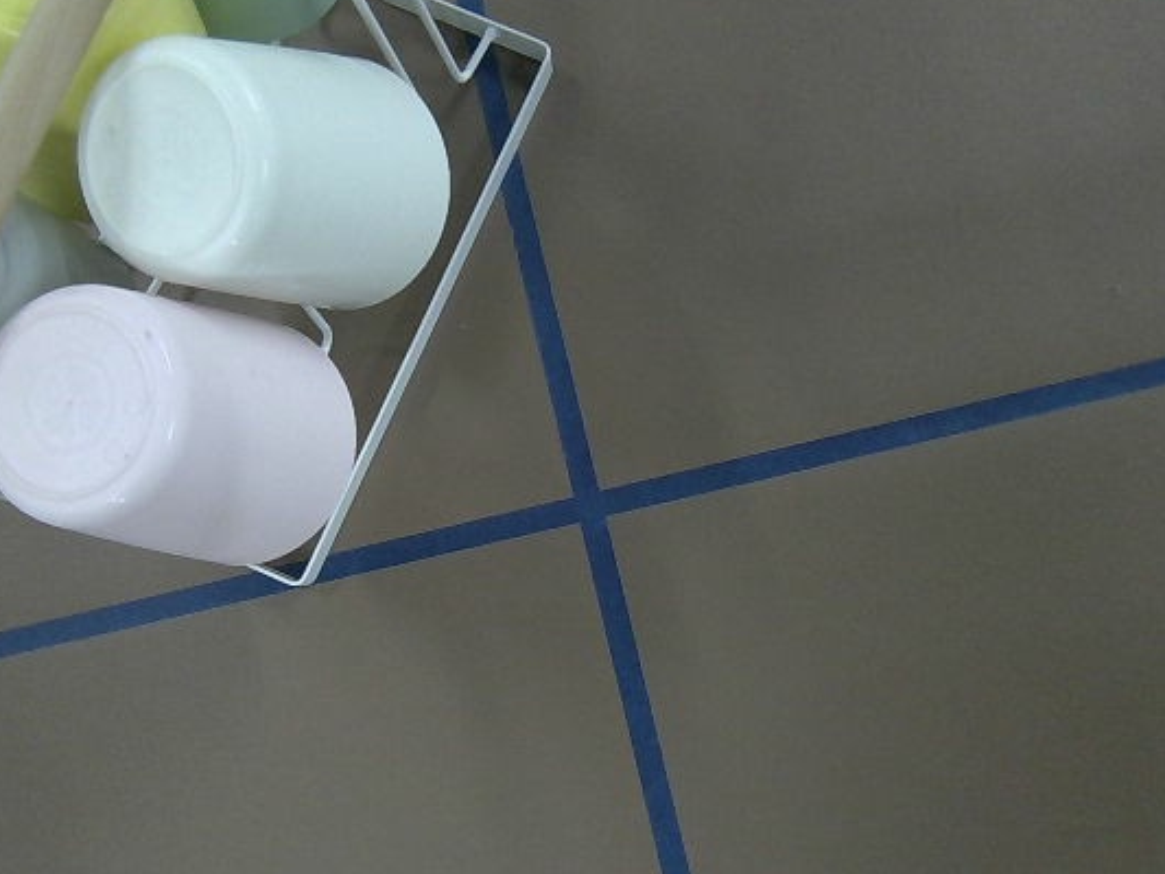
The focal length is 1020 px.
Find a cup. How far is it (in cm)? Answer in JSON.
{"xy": [254, 169], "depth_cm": 24.1}
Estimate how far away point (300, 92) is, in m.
0.26
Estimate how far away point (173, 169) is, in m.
0.25
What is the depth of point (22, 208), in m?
0.26
